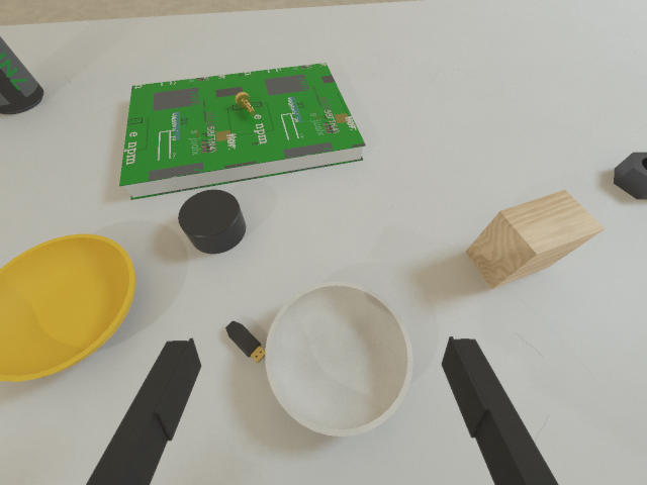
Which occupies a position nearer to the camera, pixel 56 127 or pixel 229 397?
pixel 229 397

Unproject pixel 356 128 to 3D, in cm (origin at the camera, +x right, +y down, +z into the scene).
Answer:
(3.1, -10.7, 28.2)

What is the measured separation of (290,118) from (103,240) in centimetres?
18.7

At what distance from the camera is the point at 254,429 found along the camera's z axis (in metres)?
0.171

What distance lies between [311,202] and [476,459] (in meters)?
0.203

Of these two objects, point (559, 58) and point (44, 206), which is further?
point (559, 58)

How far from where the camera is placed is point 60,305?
20.2cm

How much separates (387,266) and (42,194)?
297 mm

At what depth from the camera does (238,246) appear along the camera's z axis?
234 millimetres

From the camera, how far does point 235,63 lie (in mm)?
371

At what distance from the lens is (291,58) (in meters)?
0.380

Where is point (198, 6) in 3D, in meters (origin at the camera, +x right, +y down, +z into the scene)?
(-0.789, -1.492, 1.890)

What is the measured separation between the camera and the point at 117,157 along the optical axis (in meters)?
0.282

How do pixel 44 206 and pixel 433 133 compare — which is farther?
pixel 433 133

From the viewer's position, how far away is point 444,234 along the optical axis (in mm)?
243

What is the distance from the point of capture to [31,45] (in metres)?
0.383

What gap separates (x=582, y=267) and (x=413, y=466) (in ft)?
0.636

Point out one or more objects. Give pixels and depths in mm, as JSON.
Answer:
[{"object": "bowl", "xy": [62, 303], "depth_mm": 203}, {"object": "plug", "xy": [245, 341], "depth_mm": 190}, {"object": "bolt", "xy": [244, 102], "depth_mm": 285}, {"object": "cylinder", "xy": [212, 221], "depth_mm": 215}, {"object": "book", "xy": [229, 139], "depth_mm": 271}, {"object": "block", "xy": [531, 237], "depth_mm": 180}]
